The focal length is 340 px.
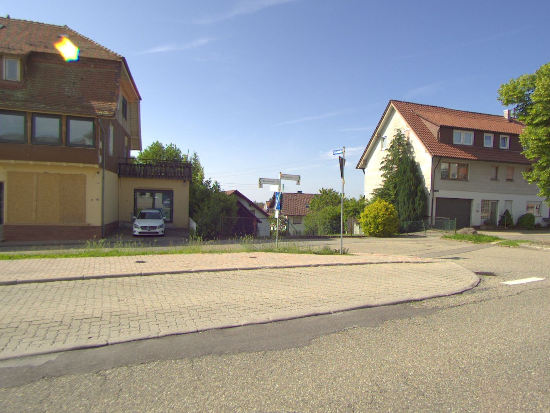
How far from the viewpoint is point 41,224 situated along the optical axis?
1832 centimetres

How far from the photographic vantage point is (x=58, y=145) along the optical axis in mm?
17972

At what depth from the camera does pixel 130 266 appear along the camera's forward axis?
23.0 feet

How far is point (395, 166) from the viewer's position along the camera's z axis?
2966cm

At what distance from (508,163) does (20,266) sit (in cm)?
3413

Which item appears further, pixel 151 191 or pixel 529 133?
pixel 151 191

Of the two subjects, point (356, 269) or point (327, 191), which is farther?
point (327, 191)

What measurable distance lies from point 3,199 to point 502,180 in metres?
36.0

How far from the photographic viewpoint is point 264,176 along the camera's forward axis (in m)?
12.4

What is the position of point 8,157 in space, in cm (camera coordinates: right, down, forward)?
(-1386, -247, 1747)

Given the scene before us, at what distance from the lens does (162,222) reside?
20.5 metres

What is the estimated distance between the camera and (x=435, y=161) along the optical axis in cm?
2712

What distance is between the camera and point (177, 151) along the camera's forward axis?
46.3 metres

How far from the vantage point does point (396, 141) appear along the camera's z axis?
96.6 ft

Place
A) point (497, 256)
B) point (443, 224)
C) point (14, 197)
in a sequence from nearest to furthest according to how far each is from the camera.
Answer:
point (497, 256), point (14, 197), point (443, 224)

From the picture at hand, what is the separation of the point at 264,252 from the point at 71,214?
47.1 ft

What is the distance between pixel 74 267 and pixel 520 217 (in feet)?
111

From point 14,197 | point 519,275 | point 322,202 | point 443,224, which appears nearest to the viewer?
point 519,275

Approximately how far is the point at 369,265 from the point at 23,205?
61.1 ft

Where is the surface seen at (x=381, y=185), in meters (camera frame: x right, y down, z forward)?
(10.19, -1.95, 32.74)

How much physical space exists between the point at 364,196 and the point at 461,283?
26.4m

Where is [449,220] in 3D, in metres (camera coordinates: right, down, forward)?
(12.41, 0.99, 24.27)

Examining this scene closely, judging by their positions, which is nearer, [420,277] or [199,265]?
[199,265]
